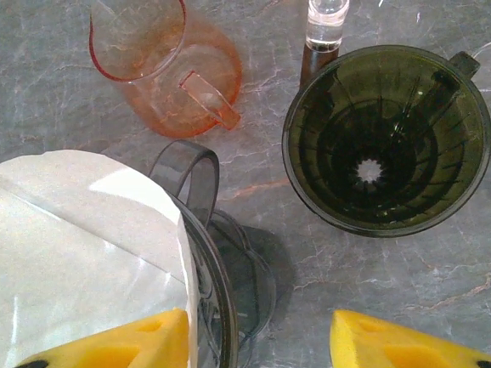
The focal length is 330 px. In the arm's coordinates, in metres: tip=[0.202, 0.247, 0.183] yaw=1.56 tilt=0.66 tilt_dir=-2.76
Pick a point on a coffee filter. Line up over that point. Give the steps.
Coffee filter: at (77, 238)
Going straight down, the gripper lands at: (323, 278)
Offset right in the picture ≈ -0.062 m
Offset up in the picture ≈ 0.025 m
Picture right, in the arm's axes = (cos(yaw), sin(yaw)) = (cos(1.56), sin(1.56)) = (0.011, 1.000)
Picture up, in the arm's axes = (-sin(yaw), cos(yaw)) = (-1.000, 0.011)
Move = offset right × picture right + offset up × picture up = -0.062 × (0.011, 1.000) + 0.025 × (-1.000, 0.011) = (-0.026, -0.062) m
New position = tip + move = (0.202, 0.247) + (-0.026, -0.062) = (0.176, 0.185) m
Distance to move = √((-0.026)² + (-0.062)²) = 0.067 m
Lined up before moving (within 0.02 m)? 0.067 ≥ 0.02, so no
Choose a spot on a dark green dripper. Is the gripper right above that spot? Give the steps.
Dark green dripper: at (383, 136)
Going straight down, the gripper lands at: (323, 278)
Offset right in the picture ≈ 0.047 m
Offset up in the picture ≈ 0.102 m
Picture right, in the arm's axes = (cos(yaw), sin(yaw)) = (cos(1.56), sin(1.56)) = (0.011, 1.000)
Picture up, in the arm's axes = (-sin(yaw), cos(yaw)) = (-1.000, 0.011)
Move = offset right × picture right + offset up × picture up = 0.047 × (0.011, 1.000) + 0.102 × (-1.000, 0.011) = (-0.101, 0.048) m
New position = tip + move = (0.202, 0.247) + (-0.101, 0.048) = (0.101, 0.295) m
Distance to move = √((-0.101)² + 0.048²) = 0.112 m
Lined up (within 0.02 m)? 0.112 ≥ 0.02, so no
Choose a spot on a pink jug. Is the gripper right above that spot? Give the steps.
Pink jug: at (166, 64)
Going straight down, the gripper lands at: (323, 278)
Offset right in the picture ≈ -0.087 m
Offset up in the picture ≈ 0.140 m
Picture right, in the arm's axes = (cos(yaw), sin(yaw)) = (cos(1.56), sin(1.56)) = (0.011, 1.000)
Picture up, in the arm's axes = (-sin(yaw), cos(yaw)) = (-1.000, 0.011)
Move = offset right × picture right + offset up × picture up = -0.087 × (0.011, 1.000) + 0.140 × (-1.000, 0.011) = (-0.141, -0.085) m
New position = tip + move = (0.202, 0.247) + (-0.141, -0.085) = (0.061, 0.162) m
Distance to move = √((-0.141)² + (-0.085)²) = 0.165 m
Lined up (within 0.02 m)? 0.165 ≥ 0.02, so no
